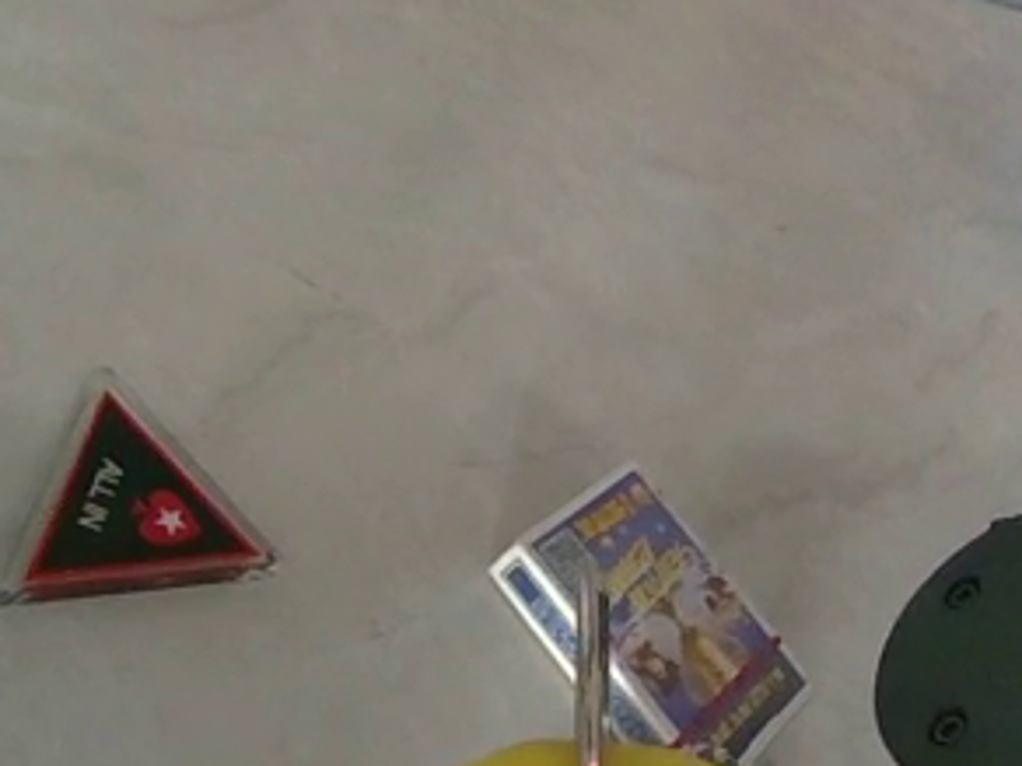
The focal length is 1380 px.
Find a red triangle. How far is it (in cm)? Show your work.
Position in the image: (134, 519)
Edge pixels: (49, 487), (240, 575)
Apparent size = √((240 − 49)² + (575 − 487)²) = 210 px
Real size ≈ 5.1 cm
Distance = focal length × real size / apparent size = 1380 × 5.1 / 210 = 33.5 cm
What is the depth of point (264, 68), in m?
0.47
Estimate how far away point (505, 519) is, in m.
0.41
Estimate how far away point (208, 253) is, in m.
0.41
